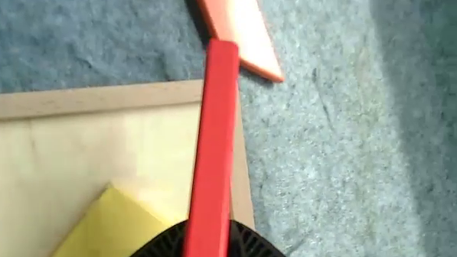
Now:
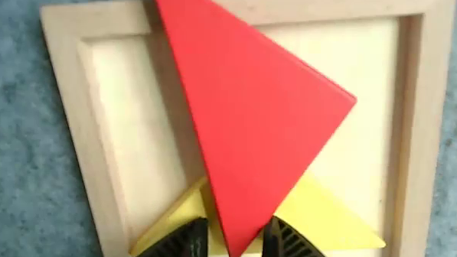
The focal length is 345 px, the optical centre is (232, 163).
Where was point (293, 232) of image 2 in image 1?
on the gripper
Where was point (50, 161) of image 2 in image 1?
out of view
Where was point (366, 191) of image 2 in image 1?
hidden
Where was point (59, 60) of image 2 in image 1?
out of view
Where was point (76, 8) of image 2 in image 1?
out of view
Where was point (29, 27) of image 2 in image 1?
out of view
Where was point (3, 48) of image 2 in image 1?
out of view
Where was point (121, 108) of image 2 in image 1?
out of view
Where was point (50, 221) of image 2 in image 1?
out of view
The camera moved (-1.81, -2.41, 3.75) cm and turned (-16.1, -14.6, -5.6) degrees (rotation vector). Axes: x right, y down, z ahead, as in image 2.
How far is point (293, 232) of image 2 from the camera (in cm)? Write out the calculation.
In image 1: it moves with the camera, so can't triangulate
Estimated depth ≈ 10.9 cm
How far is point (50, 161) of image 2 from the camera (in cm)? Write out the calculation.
In image 1: out of view, so can't triangulate
Estimated depth ≈ 12.1 cm
